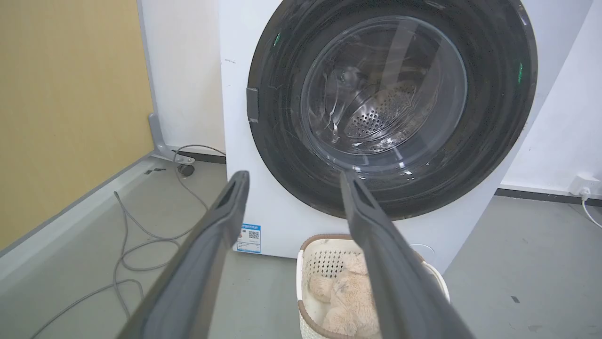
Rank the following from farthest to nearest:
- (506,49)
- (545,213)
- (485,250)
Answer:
(545,213) → (485,250) → (506,49)

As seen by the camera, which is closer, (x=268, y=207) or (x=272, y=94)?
(x=272, y=94)

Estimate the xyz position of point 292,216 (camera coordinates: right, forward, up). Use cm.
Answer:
(-2.2, 59.2, -12.1)

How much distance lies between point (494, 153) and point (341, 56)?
0.34 metres

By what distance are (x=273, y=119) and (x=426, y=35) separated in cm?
30.4

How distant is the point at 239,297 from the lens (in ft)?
1.97

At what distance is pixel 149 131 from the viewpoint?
3.344 feet

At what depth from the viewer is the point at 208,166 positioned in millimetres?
1137

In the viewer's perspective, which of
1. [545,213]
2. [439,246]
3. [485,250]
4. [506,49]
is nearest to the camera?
[506,49]

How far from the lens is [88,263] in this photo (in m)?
0.64

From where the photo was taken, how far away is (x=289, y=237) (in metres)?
0.63

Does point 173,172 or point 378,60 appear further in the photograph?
point 173,172

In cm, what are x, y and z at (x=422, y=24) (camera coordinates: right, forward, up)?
(20.1, 36.7, 23.9)

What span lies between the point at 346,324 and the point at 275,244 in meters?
0.26

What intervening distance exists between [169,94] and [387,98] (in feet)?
3.14

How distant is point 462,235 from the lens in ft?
1.90

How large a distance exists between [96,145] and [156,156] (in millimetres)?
316

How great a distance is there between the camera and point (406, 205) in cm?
50.5

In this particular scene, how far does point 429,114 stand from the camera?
48.6cm

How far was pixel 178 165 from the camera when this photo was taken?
1.12m

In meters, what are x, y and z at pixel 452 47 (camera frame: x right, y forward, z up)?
(0.261, 0.383, 0.210)

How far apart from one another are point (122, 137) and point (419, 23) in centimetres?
103.8

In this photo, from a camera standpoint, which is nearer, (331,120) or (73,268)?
(331,120)
